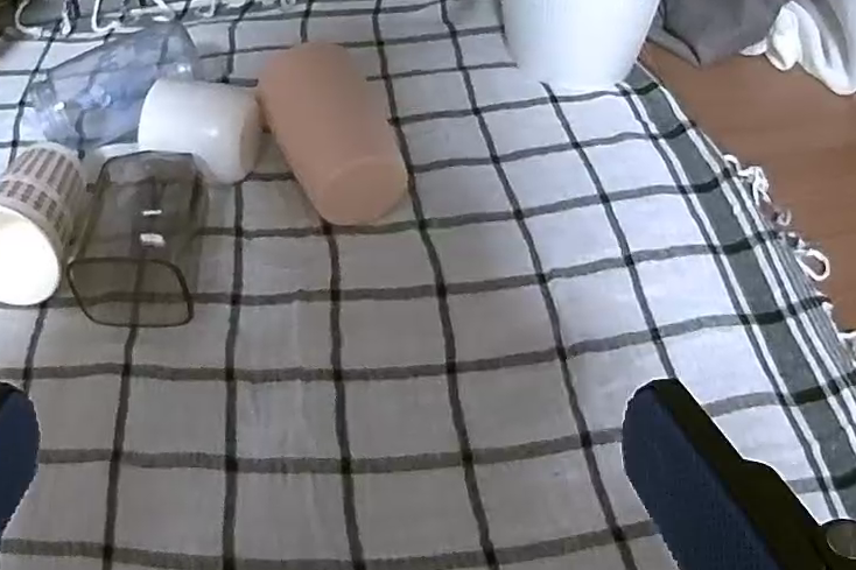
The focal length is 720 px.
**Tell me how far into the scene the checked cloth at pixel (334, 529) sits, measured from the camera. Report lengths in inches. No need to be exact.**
Depth: 12 inches.

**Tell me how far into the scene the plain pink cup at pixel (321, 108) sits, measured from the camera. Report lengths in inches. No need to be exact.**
Depth: 18 inches.

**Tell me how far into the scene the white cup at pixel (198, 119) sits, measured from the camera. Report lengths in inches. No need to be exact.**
Depth: 18 inches.

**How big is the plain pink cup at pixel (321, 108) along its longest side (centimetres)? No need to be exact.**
Roughly 13 centimetres at its longest.

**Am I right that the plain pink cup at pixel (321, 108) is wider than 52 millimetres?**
Yes.

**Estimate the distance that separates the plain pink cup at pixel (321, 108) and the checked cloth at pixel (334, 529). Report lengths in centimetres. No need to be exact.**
Around 25 centimetres, point to point.

